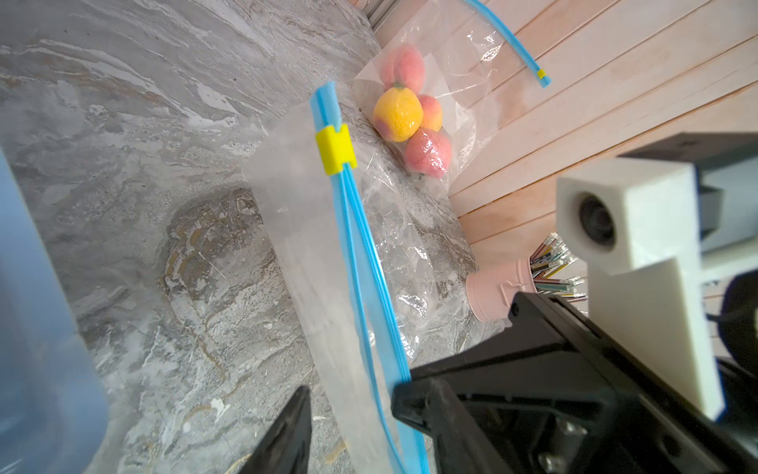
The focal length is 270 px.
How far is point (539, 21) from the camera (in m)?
0.427
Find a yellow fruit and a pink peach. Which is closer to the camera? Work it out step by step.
Yellow fruit: at (398, 112), depth ~ 38.5 cm
Pink peach: at (430, 104), depth ~ 42.5 cm
Depths: 38.5 < 42.5
Closer to the camera: yellow fruit
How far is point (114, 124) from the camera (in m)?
0.182
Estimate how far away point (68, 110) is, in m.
0.167
